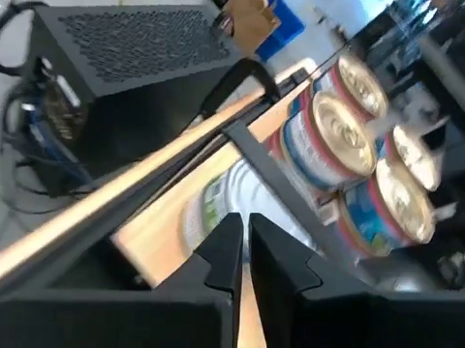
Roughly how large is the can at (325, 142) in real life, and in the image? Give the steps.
Actual size: about 7.6 cm
Opposite edges: (299, 111), (356, 178)
Size in pixels = sqrt((356 - 299)^2 + (178 - 111)^2) = 88 px
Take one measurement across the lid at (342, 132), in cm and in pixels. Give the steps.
Actual size: about 8.5 cm
Opposite edges: (315, 96), (372, 171)
Size in pixels = sqrt((372 - 315)^2 + (171 - 96)^2) = 94 px
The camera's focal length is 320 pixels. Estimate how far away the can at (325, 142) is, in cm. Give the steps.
Distance from the camera = focal length * actual size / size in pixels = 320 * 7.6 / 88 = 27.6 cm
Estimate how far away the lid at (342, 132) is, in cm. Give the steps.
Distance from the camera = focal length * actual size / size in pixels = 320 * 8.5 / 94 = 28.9 cm
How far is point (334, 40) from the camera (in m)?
3.335
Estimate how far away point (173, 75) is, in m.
0.806
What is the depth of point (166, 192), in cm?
24.8
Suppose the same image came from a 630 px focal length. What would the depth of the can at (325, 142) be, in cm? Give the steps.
Distance from the camera = focal length * actual size / size in pixels = 630 * 7.6 / 88 = 54.4 cm
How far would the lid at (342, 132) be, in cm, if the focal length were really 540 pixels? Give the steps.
Distance from the camera = focal length * actual size / size in pixels = 540 * 8.5 / 94 = 48.8 cm
